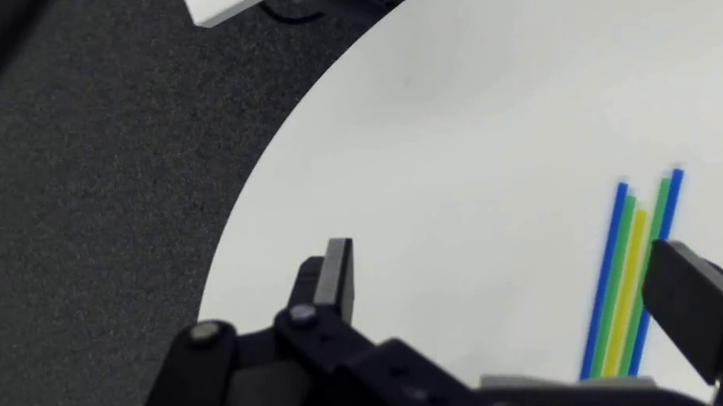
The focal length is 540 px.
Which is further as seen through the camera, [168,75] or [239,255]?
[168,75]

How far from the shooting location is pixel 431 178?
0.524 m

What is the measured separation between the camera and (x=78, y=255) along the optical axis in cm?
170.0

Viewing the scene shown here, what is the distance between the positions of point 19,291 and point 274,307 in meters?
1.563

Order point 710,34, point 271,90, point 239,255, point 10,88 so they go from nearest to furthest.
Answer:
point 710,34 → point 239,255 → point 271,90 → point 10,88

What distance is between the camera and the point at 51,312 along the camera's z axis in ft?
5.835

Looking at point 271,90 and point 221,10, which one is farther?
point 271,90

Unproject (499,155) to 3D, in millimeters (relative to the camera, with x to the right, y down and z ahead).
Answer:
(131, -45, 498)

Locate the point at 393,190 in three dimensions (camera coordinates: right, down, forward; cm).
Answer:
(3.3, -1.2, 53.9)

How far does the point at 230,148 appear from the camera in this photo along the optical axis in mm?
1459

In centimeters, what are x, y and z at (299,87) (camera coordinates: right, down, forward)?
(-15.4, -29.3, 136.0)

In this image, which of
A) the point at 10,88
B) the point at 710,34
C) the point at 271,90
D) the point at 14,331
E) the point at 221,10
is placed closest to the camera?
the point at 710,34

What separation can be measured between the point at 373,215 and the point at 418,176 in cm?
6.3

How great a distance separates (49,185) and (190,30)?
68.6 centimetres

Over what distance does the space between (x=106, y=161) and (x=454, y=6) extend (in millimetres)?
1381

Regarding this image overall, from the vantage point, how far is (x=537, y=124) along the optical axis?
48.2 centimetres

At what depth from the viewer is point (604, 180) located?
0.472 m

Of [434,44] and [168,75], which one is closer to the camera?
[434,44]

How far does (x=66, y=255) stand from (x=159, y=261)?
0.336 m

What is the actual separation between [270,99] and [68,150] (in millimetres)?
677

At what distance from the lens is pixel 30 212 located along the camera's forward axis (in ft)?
5.649

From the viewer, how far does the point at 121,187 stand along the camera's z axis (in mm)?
1598

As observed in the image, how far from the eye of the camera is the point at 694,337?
13.0cm
